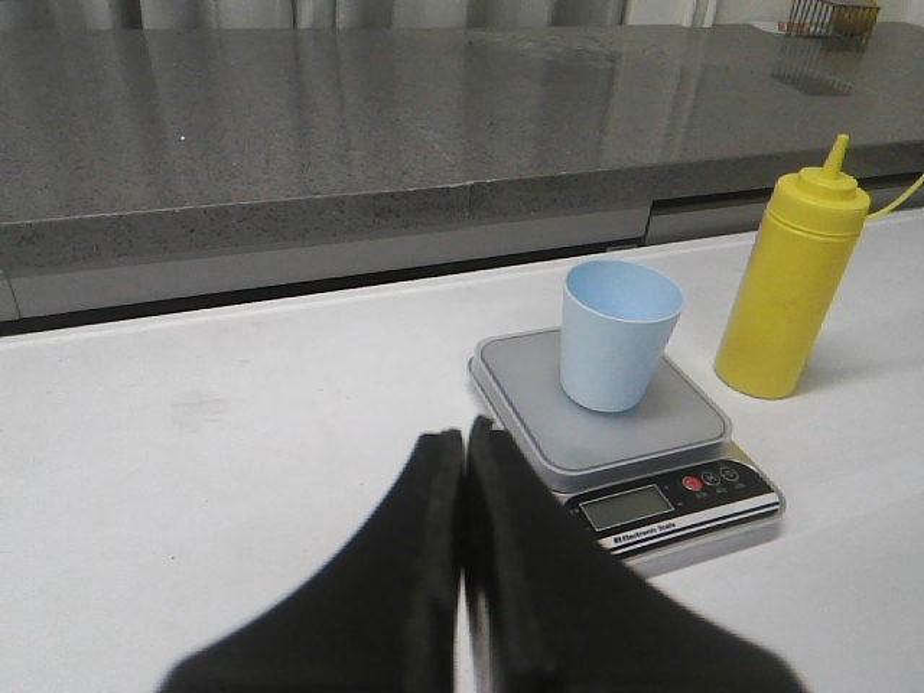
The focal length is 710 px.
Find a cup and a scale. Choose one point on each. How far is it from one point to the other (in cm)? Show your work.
Cup: at (617, 337), depth ≈ 42.7 cm
Scale: at (635, 449), depth ≈ 44.9 cm
Difference across the image ≈ 7.4 cm
Depth difference = 44.9 - 42.7 = 2.2 cm
Total distance = √(difference across the image² + depth difference²) = √(7.4² + 2.2²) = 7.7 cm
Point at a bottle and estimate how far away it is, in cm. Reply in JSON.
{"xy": [790, 282], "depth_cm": 49.6}
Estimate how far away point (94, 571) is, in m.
0.391
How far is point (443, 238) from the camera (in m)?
0.669
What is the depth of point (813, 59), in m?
1.158
